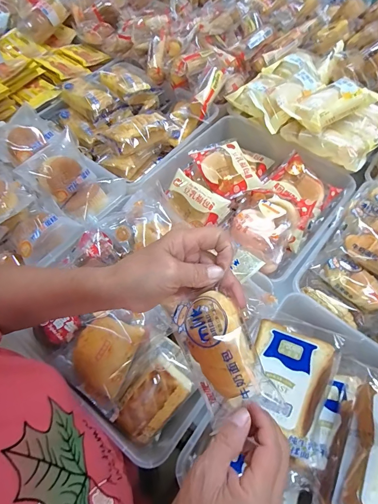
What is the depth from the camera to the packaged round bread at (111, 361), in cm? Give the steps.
Opposite edges: (161, 307), (96, 408)
True span across the line of sight ≈ 14.9 cm
Span in pixels = √((161 − 96)² + (408 − 307)²) = 120 px
Focal length ≈ 320 px
Distance from the camera = focal length × true span / span in pixels = 320 × 14.9 / 120 = 39.7 cm
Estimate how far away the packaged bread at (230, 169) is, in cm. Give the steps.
Opposite edges: (189, 153), (261, 184)
True span across the line of sight ≈ 13.7 cm
Span in pixels = √((261 − 189)² + (184 − 153)²) = 78 px
Distance from the camera = focal length × true span / span in pixels = 320 × 13.7 / 78 = 56.2 cm
